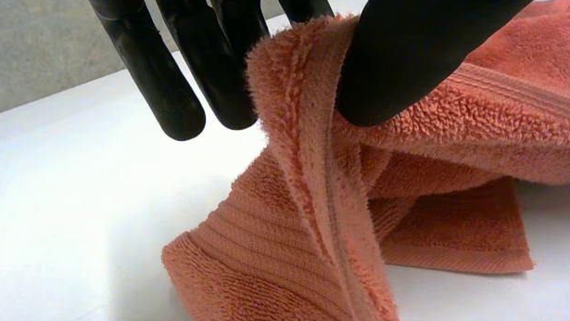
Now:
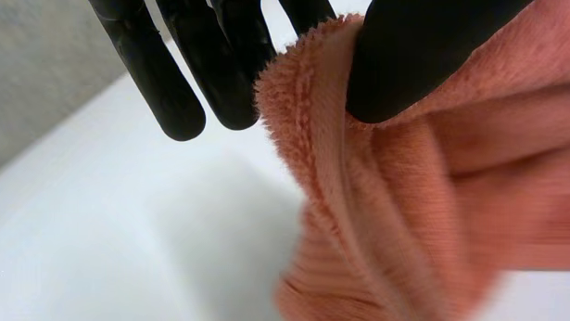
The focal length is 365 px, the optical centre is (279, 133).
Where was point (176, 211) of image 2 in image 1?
[107, 179]
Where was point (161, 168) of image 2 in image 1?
[115, 143]
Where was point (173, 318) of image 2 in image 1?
[50, 265]
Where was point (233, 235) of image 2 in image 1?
[142, 208]
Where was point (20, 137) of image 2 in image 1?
[15, 95]
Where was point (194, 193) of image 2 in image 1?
[130, 168]
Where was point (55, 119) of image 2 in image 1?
[53, 88]
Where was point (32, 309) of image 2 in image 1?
out of view
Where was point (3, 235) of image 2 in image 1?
out of view
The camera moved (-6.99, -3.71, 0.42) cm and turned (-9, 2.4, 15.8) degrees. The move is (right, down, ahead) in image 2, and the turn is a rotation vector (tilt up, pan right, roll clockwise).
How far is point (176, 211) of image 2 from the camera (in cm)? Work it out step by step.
In image 1: (107, 179)
Lens distortion: small
Without the rotation = (107, 179) rotated by (9, -2.4, -15.8) degrees = (103, 170)
Disparity in x = 103 - 176 = -73 px
Pixels from centre = 103 - 279 = -176 px
Depth = (focal length × move right - pixels from centre × move ahead) / disparity = (365 × (-6.99) - (-176) × 0.42) / (-73) = (-2551.35 - (-73.92)) / (-73) = -2477.43 / (-73) = 33.9 cm
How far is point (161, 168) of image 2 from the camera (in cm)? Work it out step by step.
In image 1: (115, 143)
Lens distortion: small
Without the rotation = (115, 143) rotated by (9, -2.4, -15.8) degrees = (98, 133)
Disparity in x = 98 - 161 = -63 px
Pixels from centre = 98 - 279 = -181 px
Depth = (focal length × move right - pixels from centre × move ahead) / disparity = (365 × (-6.99) - (-181) × 0.42) / (-63) = (-2551.35 - (-76.02)) / (-63) = -2475.33 / (-63) = 39.3 cm
